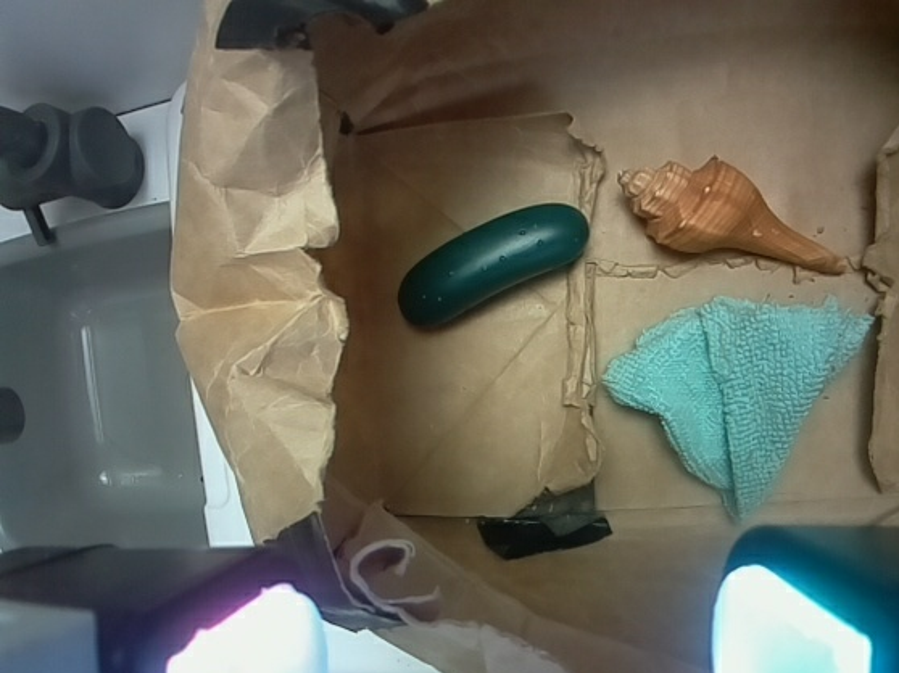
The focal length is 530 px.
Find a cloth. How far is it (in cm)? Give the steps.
Location: (745, 382)
Edge pixels: (672, 446), (809, 306)
Size in pixels = √((809 - 672)² + (446 - 306)²) = 196 px
Real size ≈ 6.2 cm
Depth = focal length × real size / size in pixels = 530 × 6.2 / 196 = 16.8 cm
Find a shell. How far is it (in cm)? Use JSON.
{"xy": [722, 211], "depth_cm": 16.7}
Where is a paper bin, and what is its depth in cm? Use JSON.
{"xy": [256, 305], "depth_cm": 11.5}
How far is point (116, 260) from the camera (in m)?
0.254
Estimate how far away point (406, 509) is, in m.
0.215
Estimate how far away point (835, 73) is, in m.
0.177
